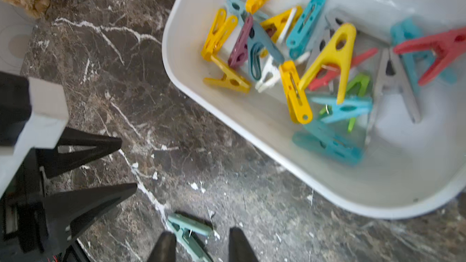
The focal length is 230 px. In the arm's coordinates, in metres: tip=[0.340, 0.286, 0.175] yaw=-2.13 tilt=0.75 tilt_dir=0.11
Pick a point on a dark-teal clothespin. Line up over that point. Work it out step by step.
Dark-teal clothespin: pixel (184, 226)
Going straight down, the gripper lands at: (282, 178)
Gap right in the image ≈ -0.109 m
Gap up in the image ≈ -0.059 m
Image right, in the arm's axes = (cos(yaw), sin(yaw)) = (cos(-2.13), sin(-2.13)) = (-0.531, -0.848)
Image up, in the arm's axes = (-sin(yaw), cos(yaw)) = (0.848, -0.531)
Move = gap right × image right + gap up × image up = -0.109 × (-0.531, -0.848) + (-0.059) × (0.848, -0.531) = (0.008, 0.124) m
Goal = tip + move = (0.340, 0.286) + (0.008, 0.124) = (0.348, 0.410) m
Length of the move = √(0.008² + 0.124²) = 0.124 m
Lined up before moving (within 0.02 m)? 0.124 ≥ 0.02, so no
